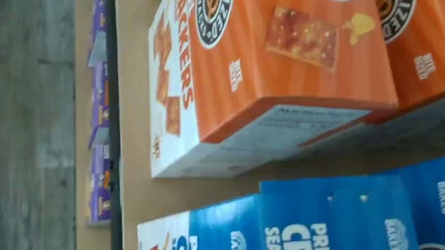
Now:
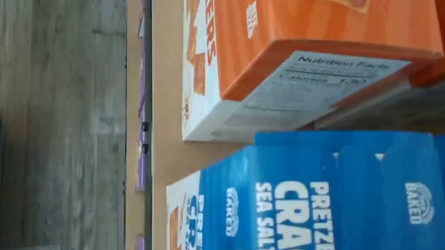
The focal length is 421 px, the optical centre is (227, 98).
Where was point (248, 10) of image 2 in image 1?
[231, 66]
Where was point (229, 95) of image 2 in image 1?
[209, 139]
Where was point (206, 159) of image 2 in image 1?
[175, 195]
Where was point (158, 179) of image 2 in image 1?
[127, 218]
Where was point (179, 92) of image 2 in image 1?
[147, 130]
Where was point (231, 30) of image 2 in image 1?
[211, 81]
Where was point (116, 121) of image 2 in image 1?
[64, 154]
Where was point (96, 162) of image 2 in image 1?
[43, 198]
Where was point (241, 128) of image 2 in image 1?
[212, 166]
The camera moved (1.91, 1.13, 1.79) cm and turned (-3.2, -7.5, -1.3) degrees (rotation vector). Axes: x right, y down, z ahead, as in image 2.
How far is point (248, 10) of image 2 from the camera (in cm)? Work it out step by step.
In image 1: (231, 66)
Lens distortion: small
Without the rotation = (231, 66) rotated by (3.2, 7.5, 1.3) degrees = (288, 42)
Disparity in x = 288 − 248 = 40 px
Pixels from centre = 288 − 227 = 61 px
Depth = (focal length × move right − pixels from centre × move ahead) ÷ disparity = (421 × 1.91 − 61 × 1.79) ÷ 40 = (804.11 − 109.19) ÷ 40 = 694.92 ÷ 40 = 17.4 cm
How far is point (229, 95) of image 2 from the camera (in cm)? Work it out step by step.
In image 1: (209, 139)
Lens distortion: small
Without the rotation = (209, 139) rotated by (3.2, 7.5, 1.3) degrees = (264, 116)
Disparity in x = 264 − 229 = 35 px
Pixels from centre = 264 − 227 = 37 px
Depth = (focal length × move right − pixels from centre × move ahead) ÷ disparity = (421 × 1.91 − 37 × 1.79) ÷ 35 = (804.11 − 66.23) ÷ 35 = 737.88 ÷ 35 = 21.1 cm
